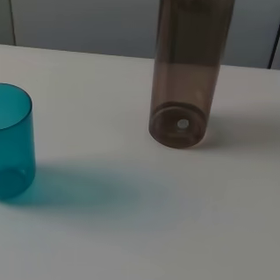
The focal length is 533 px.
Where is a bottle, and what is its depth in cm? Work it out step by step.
Location: (190, 57)
Edges: (156, 55), (219, 61)
Size in pixels = √((219 - 156)² + (61 - 55)²) = 63 px
Physical size ≈ 6.1 cm
Distance from the camera = focal length × physical size / size in pixels = 533 × 6.1 / 63 = 51.6 cm
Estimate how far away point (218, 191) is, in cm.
53.7
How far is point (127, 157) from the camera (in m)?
0.571
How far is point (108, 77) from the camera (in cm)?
67.3
